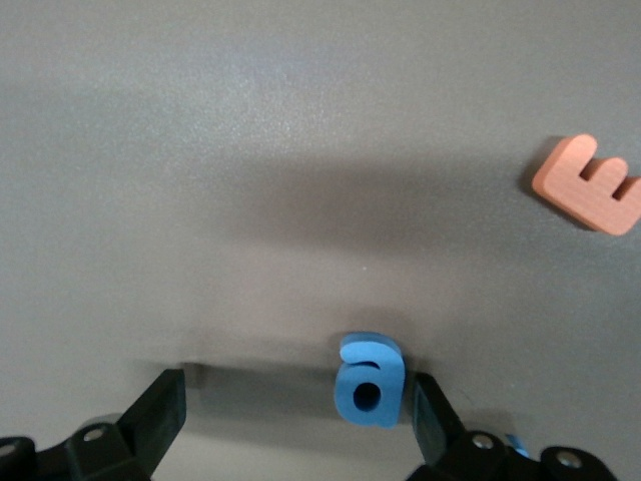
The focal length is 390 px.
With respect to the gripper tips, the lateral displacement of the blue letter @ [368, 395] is 3 cm right.
